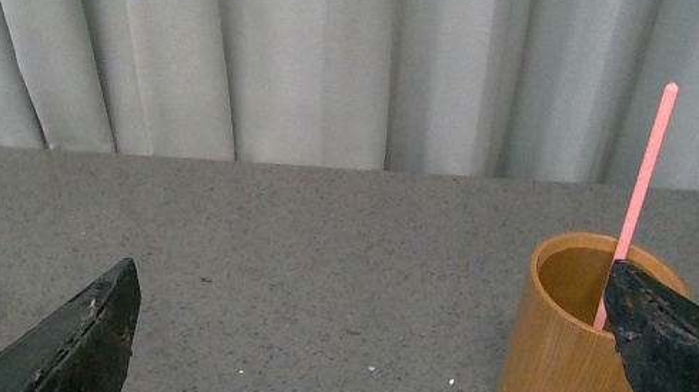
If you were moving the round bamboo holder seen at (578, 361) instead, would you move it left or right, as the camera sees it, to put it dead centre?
left
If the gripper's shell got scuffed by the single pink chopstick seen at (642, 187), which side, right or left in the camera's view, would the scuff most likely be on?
right
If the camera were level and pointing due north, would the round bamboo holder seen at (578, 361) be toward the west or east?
east
